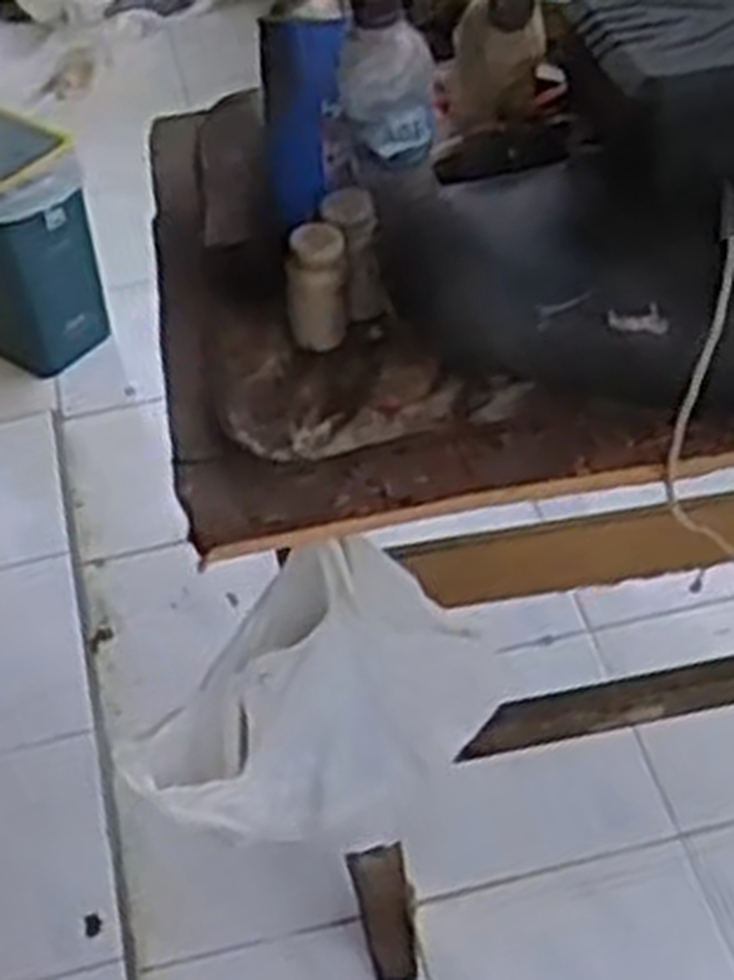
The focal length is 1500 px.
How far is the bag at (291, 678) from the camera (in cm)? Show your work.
Endpoints: (399, 563), (177, 823)
Actual size ≈ 25.9 cm
Apparent size = √((399 − 177)² + (823 − 563)²) = 342 px
Distance = focal length × actual size / apparent size = 1500 × 25.9 / 342 = 113.6 cm
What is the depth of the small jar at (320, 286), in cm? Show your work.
Endpoints: (317, 221), (316, 353)
Actual size ≈ 9.1 cm
Apparent size = √((317 − 316)² + (353 − 221)²) = 132 px
Distance = focal length × actual size / apparent size = 1500 × 9.1 / 132 = 103.4 cm
